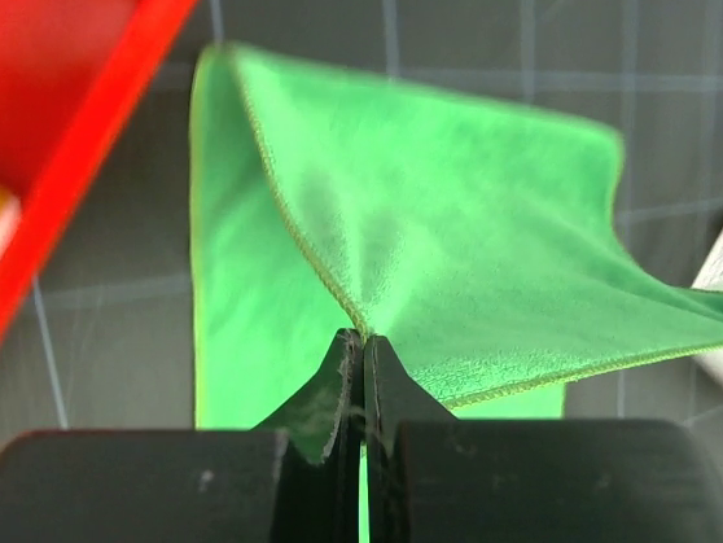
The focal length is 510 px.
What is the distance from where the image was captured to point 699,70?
43.3 centimetres

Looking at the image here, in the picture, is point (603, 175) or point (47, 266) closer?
point (47, 266)

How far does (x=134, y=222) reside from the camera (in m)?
0.269

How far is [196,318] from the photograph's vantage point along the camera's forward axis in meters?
0.288

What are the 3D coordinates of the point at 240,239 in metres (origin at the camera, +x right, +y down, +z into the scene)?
(-0.068, -0.018, 0.290)

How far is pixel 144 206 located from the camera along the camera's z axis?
27.1 centimetres

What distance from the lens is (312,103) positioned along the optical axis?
28.8cm

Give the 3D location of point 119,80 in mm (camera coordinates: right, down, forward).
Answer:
(-90, -71, 191)

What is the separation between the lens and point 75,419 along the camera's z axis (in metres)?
0.270

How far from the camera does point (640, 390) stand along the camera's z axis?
0.459m

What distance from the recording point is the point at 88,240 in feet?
0.859

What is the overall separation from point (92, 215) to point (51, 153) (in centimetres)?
3.4

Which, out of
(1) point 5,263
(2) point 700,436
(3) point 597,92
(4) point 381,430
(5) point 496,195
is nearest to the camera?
(4) point 381,430

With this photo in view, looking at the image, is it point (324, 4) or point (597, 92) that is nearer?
point (324, 4)

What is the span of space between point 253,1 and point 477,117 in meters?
0.156

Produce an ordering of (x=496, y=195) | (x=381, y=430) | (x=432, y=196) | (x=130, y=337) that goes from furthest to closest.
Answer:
(x=496, y=195) > (x=432, y=196) > (x=130, y=337) > (x=381, y=430)

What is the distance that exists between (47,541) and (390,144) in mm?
299

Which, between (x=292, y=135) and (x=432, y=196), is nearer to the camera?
(x=292, y=135)

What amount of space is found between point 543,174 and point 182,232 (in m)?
0.251

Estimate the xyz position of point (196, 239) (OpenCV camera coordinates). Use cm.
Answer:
(-9.1, -1.8, 28.2)

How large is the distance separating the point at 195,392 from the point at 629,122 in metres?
0.384

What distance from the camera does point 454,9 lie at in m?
0.329

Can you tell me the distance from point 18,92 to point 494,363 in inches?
9.65
